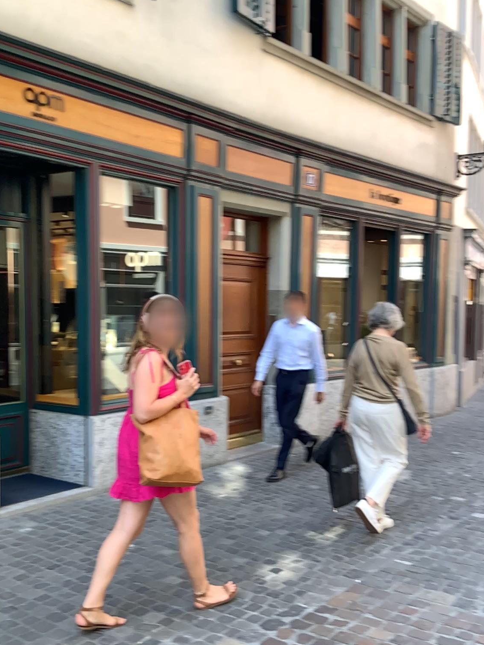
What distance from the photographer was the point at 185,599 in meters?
3.66

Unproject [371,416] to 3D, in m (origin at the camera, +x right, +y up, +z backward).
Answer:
(0.93, -0.67, -4.88)

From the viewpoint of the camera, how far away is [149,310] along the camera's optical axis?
3.49 m

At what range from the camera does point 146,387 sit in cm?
338

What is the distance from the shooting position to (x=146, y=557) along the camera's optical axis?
4.25 metres

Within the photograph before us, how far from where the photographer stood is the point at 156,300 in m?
3.45

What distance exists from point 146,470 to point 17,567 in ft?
4.59

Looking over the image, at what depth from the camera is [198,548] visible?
11.6ft

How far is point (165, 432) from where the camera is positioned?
326 cm

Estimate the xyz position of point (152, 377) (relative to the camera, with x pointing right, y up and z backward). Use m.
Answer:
(-0.44, -0.27, -3.39)

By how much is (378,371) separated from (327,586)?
1.59 meters

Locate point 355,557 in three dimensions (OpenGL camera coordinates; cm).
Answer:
(73, -150, -434)

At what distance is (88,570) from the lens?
4.04 meters

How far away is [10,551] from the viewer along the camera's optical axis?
4.29m
